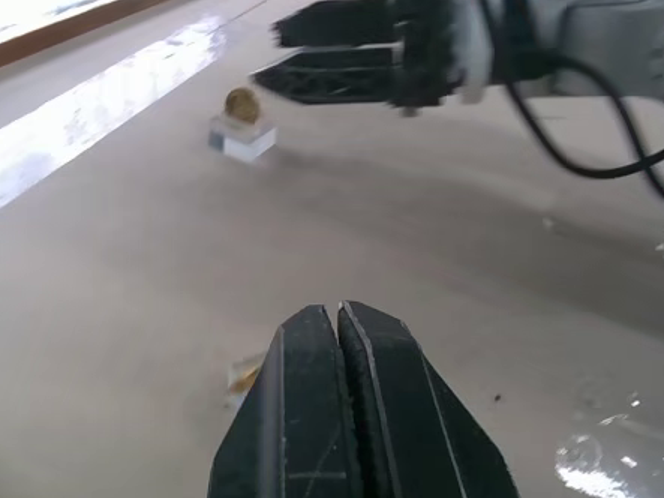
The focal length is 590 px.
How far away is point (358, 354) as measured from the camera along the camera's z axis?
78mm

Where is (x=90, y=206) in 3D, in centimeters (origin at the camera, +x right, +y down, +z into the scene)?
(-11.9, -2.1, 28.4)

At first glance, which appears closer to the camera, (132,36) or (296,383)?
(296,383)

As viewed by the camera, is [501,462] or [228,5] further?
[228,5]

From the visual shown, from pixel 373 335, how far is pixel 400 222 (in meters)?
0.238

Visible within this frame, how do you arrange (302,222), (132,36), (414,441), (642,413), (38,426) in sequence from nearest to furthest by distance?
(414,441) → (38,426) → (642,413) → (302,222) → (132,36)

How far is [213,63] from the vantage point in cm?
43.0

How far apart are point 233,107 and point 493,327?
195 millimetres

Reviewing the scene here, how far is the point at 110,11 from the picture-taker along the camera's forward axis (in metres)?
0.474

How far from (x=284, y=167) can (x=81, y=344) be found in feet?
0.534

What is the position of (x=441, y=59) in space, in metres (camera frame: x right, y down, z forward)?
(0.053, -0.092, 0.300)

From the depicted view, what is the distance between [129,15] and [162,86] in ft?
0.452

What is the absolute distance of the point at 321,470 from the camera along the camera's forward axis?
0.060 metres

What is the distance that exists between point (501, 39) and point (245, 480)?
0.934 feet

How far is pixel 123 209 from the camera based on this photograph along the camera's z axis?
28.7 centimetres

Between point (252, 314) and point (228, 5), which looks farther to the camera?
point (228, 5)

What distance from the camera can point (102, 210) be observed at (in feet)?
0.931

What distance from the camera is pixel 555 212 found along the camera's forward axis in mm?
342

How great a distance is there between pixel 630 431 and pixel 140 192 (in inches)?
9.62

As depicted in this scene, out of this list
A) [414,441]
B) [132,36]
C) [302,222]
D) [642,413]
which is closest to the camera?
[414,441]

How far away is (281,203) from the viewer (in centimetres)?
31.3

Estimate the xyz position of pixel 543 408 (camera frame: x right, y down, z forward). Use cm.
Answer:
(8.1, 6.2, 23.2)

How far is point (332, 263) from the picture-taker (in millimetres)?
282
